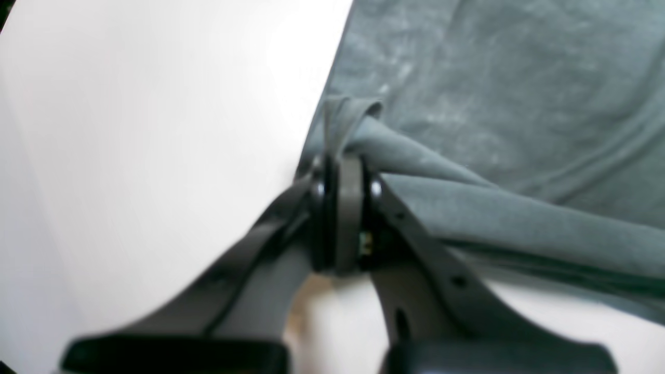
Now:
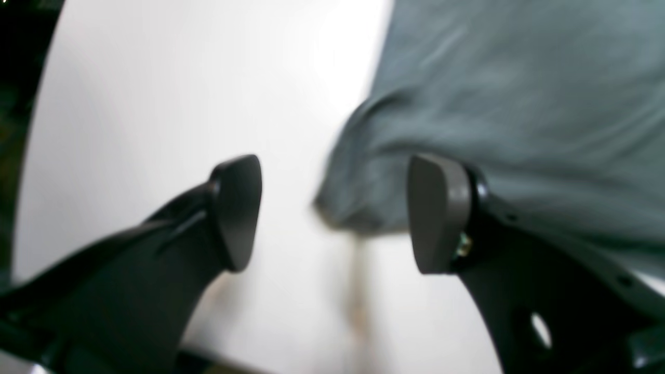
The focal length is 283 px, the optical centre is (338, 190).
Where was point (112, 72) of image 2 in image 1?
[20, 82]
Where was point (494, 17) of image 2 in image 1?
[442, 53]
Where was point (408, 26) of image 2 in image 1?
[356, 55]
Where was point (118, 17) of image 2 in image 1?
[34, 22]
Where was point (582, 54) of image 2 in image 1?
[525, 94]
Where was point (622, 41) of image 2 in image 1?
[562, 84]
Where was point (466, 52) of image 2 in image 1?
[415, 85]
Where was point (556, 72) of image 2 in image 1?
[501, 110]
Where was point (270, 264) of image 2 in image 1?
hidden
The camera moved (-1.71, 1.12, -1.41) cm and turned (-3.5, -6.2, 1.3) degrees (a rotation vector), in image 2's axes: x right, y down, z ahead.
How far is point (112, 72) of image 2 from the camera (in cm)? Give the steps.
Match in image 1: (20, 82)
Lens distortion: too large to triangulate
Depth ≈ 20.4 cm
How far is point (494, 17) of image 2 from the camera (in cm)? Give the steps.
Match in image 1: (442, 53)
Lens distortion: small
Without the rotation = (442, 53) rotated by (3.5, 6.2, -1.3) degrees = (479, 21)
Parallax in x = 479 - 494 = -15 px
Pixels from centre = 479 - 338 = 141 px
Depth = (focal length × move right - pixels from centre × move ahead) / parallax = (283 × (-1.71) - 141 × (-1.41)) / (-15) = (-483.93 - (-198.81)) / (-15) = -285.12 / (-15) = 19.0 cm
